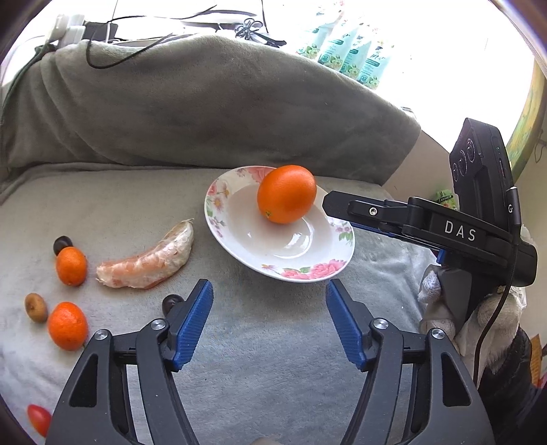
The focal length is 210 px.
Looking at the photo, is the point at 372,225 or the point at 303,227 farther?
the point at 303,227

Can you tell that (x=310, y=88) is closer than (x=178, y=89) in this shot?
No

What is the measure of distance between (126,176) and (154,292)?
18.1cm

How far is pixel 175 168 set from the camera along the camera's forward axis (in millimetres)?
281

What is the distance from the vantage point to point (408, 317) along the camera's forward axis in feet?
0.691

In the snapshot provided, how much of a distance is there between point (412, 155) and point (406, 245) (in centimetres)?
26.7

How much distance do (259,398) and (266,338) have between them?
0.180 ft

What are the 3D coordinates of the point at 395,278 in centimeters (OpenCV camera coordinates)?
(18.0, 7.2, 25.4)

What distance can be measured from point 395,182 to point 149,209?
1.851 ft

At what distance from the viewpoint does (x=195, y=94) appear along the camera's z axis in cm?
20.2

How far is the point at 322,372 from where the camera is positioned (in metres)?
0.148

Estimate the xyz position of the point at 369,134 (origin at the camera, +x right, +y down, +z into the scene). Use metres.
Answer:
(0.186, -0.175, 0.333)

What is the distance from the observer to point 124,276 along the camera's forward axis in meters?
0.143

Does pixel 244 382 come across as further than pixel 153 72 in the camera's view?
No

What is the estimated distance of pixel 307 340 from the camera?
16.9cm

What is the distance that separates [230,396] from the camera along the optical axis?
119 millimetres

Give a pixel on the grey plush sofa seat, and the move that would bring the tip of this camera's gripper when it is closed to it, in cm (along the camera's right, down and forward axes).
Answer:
(267, 377), offset (-0.2, 8.4, 0.7)

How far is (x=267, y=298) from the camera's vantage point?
0.191 meters
